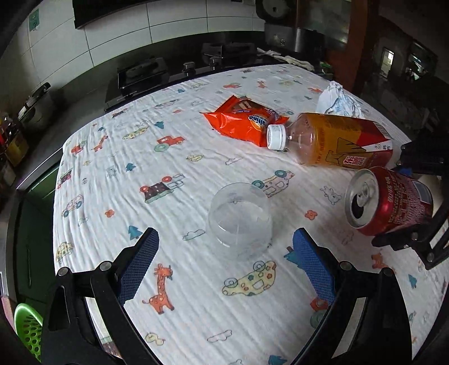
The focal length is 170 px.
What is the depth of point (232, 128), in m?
0.225
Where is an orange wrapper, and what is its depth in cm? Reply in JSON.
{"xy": [239, 118], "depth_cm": 21.5}
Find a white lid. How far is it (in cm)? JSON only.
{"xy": [276, 134], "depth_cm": 17.8}
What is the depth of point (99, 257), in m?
0.139
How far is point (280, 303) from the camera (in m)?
0.116
